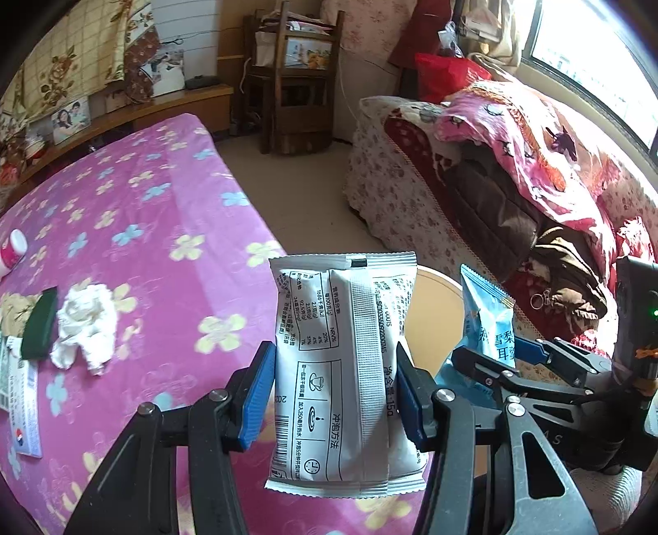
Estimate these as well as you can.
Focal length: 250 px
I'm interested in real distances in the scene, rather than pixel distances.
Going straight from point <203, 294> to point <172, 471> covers 6.7 inches.
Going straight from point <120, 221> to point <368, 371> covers 13.3 inches.
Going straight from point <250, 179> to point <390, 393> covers 47.1 inches.
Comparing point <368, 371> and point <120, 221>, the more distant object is point <120, 221>.
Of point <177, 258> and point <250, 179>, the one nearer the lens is point <177, 258>.
